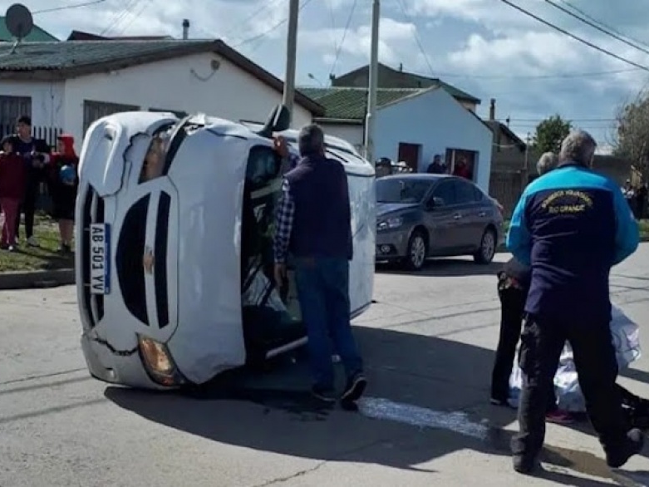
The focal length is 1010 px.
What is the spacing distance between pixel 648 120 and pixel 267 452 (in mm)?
2825

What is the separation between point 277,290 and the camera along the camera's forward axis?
24.4 feet

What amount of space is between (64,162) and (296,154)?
7.37 meters

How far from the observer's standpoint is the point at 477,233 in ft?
59.7

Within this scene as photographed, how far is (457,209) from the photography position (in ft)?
57.9

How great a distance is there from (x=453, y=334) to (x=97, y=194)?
4800 millimetres

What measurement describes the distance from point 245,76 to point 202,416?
21.2 metres

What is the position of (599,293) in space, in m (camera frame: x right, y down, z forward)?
(1.43, 0.26, 5.27)

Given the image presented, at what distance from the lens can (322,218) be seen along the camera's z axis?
6.95 m

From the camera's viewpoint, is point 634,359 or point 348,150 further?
point 348,150

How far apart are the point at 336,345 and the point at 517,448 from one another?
70.4 inches

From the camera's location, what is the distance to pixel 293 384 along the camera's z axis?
772cm

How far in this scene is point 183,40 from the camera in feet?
89.2

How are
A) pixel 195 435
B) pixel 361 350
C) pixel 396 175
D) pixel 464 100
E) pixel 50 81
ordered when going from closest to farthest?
1. pixel 195 435
2. pixel 361 350
3. pixel 396 175
4. pixel 50 81
5. pixel 464 100

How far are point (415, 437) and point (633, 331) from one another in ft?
5.90

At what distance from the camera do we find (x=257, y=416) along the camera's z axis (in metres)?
6.74

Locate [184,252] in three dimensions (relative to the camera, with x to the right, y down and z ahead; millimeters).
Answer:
(-908, 56, 6553)

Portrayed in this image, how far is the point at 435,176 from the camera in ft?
58.4

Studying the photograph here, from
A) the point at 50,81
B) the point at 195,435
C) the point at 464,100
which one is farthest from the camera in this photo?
the point at 464,100

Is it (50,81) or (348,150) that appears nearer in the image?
(348,150)

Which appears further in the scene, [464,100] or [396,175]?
[464,100]

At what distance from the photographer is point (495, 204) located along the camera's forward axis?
62.3ft

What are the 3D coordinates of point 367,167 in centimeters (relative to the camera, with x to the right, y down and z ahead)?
(39, -69, 923)
